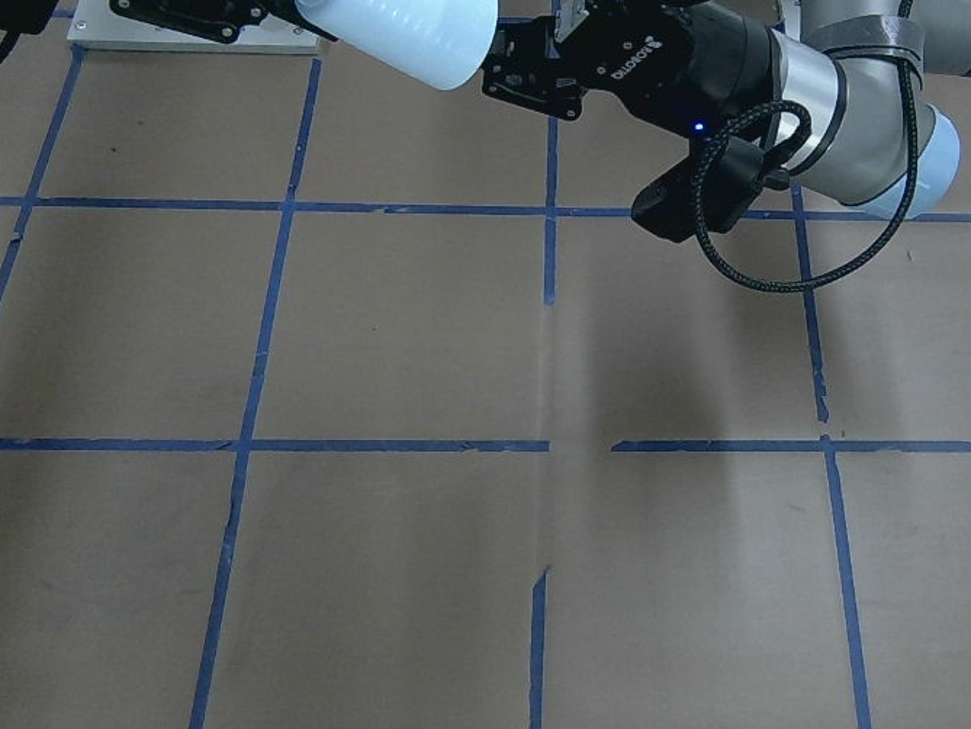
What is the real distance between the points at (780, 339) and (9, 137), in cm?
77.3
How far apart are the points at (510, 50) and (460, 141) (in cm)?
46.6
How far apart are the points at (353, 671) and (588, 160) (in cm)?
50.9
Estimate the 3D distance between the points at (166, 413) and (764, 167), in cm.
59.8
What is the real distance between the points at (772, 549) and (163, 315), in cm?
57.2
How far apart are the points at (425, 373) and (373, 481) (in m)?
0.103
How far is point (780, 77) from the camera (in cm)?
54.9
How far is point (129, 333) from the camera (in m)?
0.886
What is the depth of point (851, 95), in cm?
57.7
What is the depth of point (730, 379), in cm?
89.0
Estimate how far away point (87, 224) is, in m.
0.942
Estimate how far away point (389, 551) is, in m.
0.801
